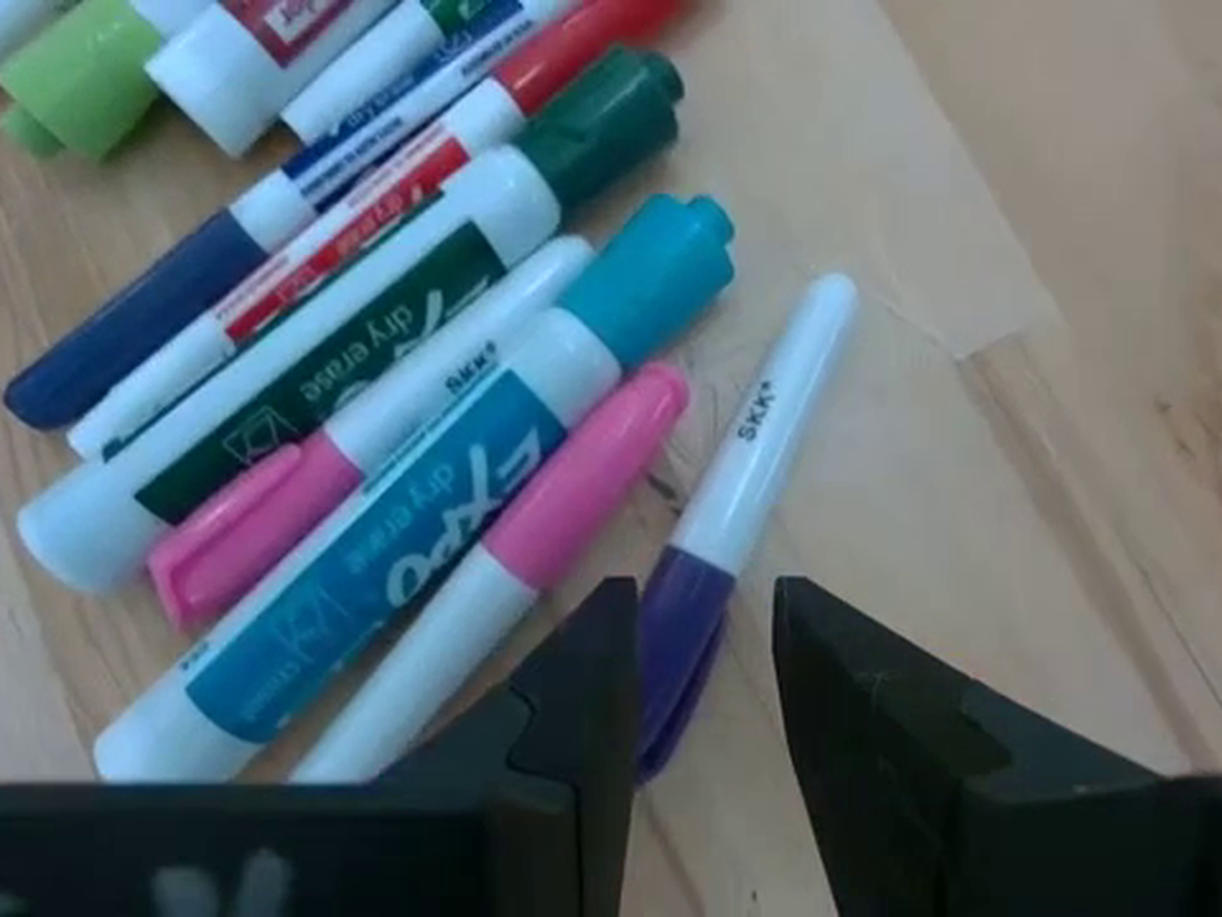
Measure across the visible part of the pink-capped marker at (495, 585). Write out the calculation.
Physical size ≈ 1.2 cm
Endpoints: (464, 559), (526, 611)
Size in pixels = √((526 − 464)² + (611 − 559)²) = 81 px
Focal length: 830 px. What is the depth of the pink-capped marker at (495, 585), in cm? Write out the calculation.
Depth = focal length × physical size ÷ size in pixels = 830 × 1.2 ÷ 81 = 12.3 cm
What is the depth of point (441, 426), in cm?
12.2
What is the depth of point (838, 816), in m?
0.08
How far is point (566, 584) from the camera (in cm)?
13.4
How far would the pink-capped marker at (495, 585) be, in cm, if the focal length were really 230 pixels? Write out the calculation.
Depth = focal length × physical size ÷ size in pixels = 230 × 1.2 ÷ 81 = 3.4 cm
